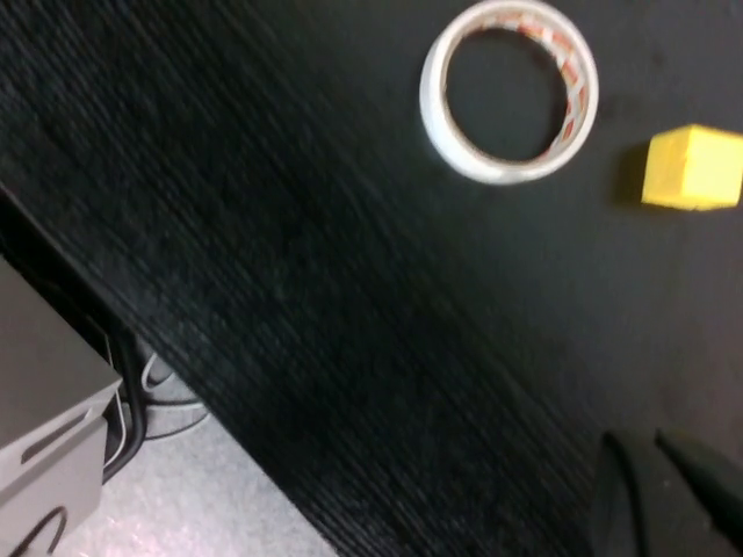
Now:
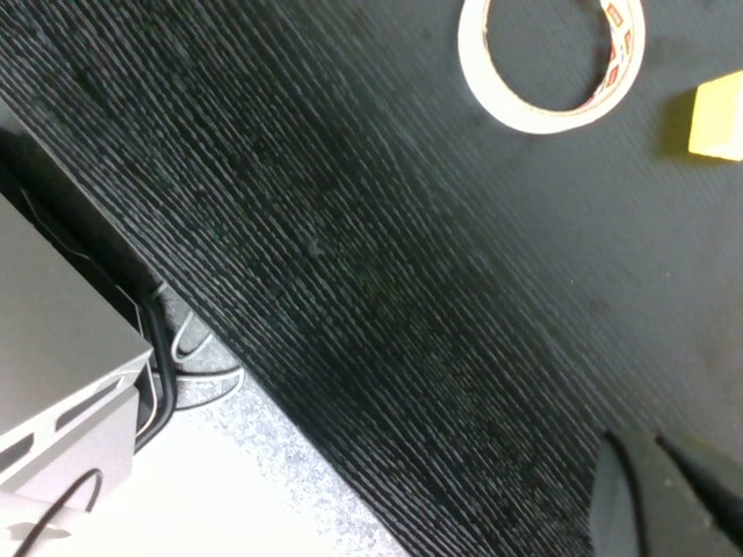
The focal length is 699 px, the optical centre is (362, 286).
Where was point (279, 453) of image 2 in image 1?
[250, 482]
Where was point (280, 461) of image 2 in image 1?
[251, 490]
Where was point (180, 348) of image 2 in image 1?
[150, 377]
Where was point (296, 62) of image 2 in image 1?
[263, 114]
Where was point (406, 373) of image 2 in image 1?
[370, 415]
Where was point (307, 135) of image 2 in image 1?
[273, 184]
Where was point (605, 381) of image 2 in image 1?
[564, 421]
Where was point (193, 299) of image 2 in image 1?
[157, 343]
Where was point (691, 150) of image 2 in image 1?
[644, 200]
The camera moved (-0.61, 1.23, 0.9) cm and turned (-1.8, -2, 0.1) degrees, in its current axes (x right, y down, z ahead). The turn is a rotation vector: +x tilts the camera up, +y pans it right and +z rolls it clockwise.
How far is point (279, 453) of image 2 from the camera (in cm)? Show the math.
Same point in image 1: (250, 482)
Lens distortion: small
Corrected for the turn = (250, 482) rotated by (1.8, 2, -0.1) degrees = (276, 458)
Parallax in y = 458 - 453 = 5 px, too small to triangulate
Estimated depth ~ 127.6 cm
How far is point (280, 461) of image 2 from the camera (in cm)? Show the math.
Same point in image 1: (251, 490)
Lens distortion: small
Corrected for the turn = (251, 490) rotated by (1.8, 2, -0.1) degrees = (277, 466)
Parallax in y = 466 - 461 = 5 px, too small to triangulate
Estimated depth ~ 127.8 cm
